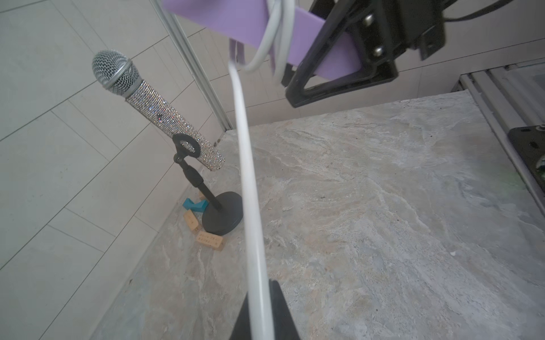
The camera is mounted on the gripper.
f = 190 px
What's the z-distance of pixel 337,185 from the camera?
15.9 inches
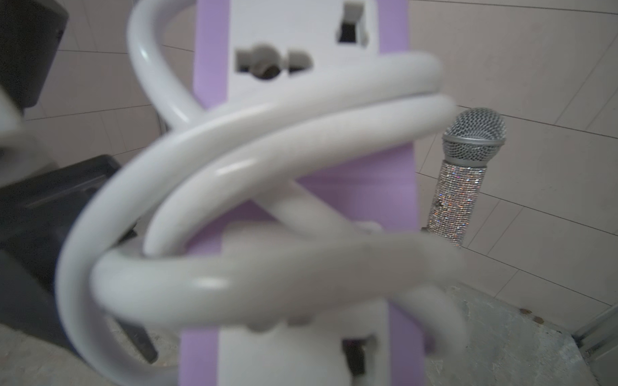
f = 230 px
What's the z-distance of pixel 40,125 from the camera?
20.6 inches
